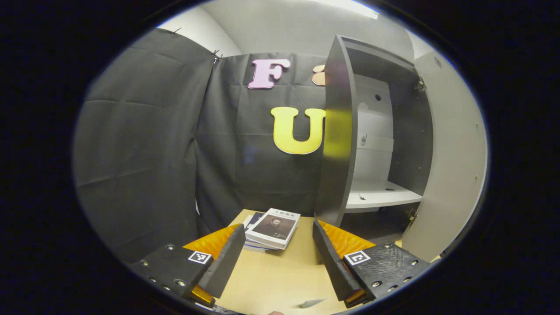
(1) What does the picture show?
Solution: A fisheye view of two gripper fingers over a light wooden table with a small stack of books, beside an open grey cabinet and black cloth with large letters on it.
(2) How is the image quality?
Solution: It is a fairly well-lit but slightly soft fisheye image with dark edges.
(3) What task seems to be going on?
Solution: Possibly picking up the books.
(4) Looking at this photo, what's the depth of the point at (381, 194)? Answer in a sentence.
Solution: The point at (381, 194) sits about 15.2in away.
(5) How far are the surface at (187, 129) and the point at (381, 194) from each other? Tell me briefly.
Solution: Just about 44.2in.
